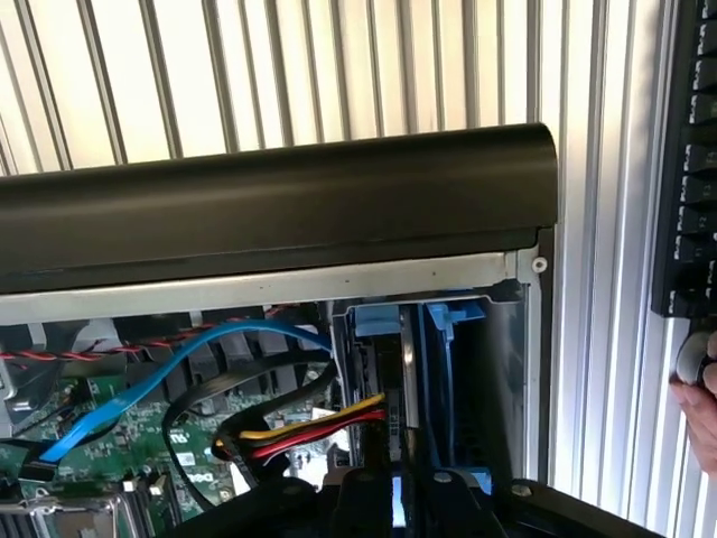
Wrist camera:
Tell me the distance from the viewpoint to the keyboard at [695, 168].
[A] 149 millimeters
[B] 267 millimeters
[C] 46 millimeters
[D] 83 millimeters
-> B
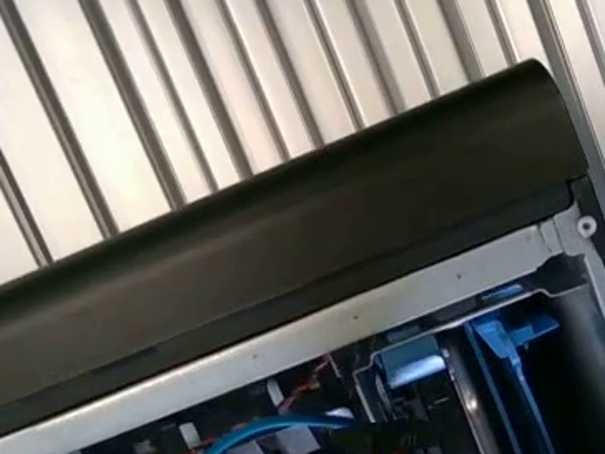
Tell me the distance from the viewpoint to the disk at [494, 448].
[A] 573 millimeters
[B] 326 millimeters
[C] 185 millimeters
-> C
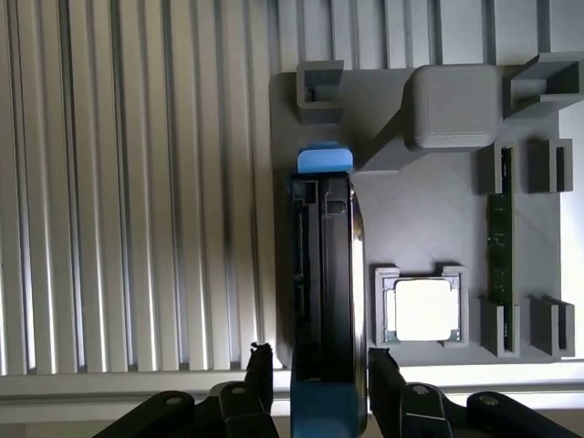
Tell me the distance from the viewpoint to the grey tray at [430, 229].
[A] 456 millimeters
[B] 253 millimeters
-> B
